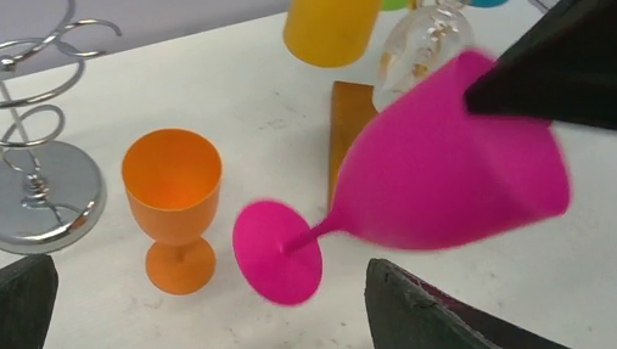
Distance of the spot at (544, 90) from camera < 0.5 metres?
yes

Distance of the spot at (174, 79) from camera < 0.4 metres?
no

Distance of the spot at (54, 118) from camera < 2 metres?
yes

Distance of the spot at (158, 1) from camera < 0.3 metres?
no

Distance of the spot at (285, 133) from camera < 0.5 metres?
no

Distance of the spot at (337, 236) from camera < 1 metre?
yes

